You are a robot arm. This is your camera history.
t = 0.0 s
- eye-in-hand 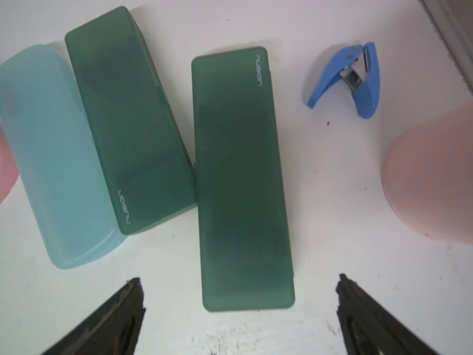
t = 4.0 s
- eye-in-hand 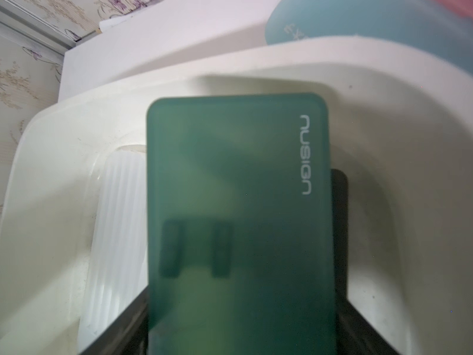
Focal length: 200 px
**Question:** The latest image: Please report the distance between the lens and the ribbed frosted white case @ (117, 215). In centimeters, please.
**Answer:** 23.4 centimetres

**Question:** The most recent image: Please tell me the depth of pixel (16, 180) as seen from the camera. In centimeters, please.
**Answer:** 21.2 centimetres

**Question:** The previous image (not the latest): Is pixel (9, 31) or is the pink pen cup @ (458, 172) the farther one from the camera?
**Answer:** pixel (9, 31)

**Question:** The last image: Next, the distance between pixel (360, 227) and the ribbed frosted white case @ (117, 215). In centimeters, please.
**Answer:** 24.4 centimetres

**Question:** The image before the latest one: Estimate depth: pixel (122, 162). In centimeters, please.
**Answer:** 17.2 centimetres

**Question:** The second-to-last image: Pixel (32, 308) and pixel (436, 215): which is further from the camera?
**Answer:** pixel (32, 308)

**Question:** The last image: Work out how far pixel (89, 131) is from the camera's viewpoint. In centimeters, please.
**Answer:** 22.6 centimetres

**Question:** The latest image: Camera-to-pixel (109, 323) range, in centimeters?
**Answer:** 22.1 centimetres

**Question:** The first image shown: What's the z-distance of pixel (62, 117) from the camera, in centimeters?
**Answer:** 19.3 centimetres

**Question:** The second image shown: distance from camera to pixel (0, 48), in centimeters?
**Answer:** 34.6 centimetres

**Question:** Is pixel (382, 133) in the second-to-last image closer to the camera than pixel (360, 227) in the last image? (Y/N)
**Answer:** N

